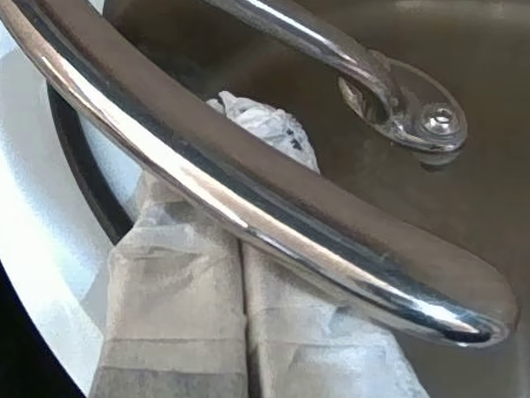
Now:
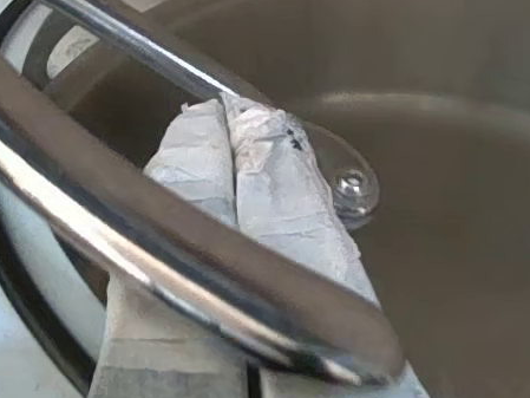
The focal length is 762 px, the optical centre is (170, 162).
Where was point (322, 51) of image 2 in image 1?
out of view
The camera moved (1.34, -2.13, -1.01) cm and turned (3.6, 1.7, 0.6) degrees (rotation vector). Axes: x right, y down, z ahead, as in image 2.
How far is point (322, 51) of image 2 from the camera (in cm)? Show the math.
Same point in image 1: out of view, so can't triangulate
Estimated depth ≈ 32.2 cm
